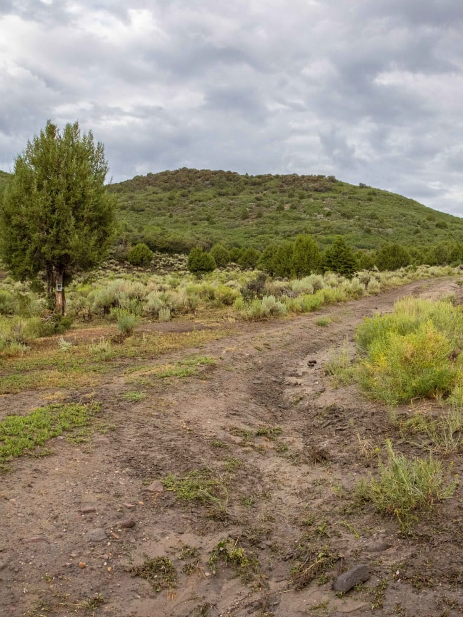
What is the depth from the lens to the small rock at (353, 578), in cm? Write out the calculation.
Edges: (333, 588), (369, 568)
Actual size across the view ≈ 28.5 cm
Size in the image = √((369 − 333)² + (588 − 568)²) = 41 px
Focal length ≈ 460 px
Depth = focal length × actual size / size in the image = 460 × 28.5 / 41 = 319.8 cm
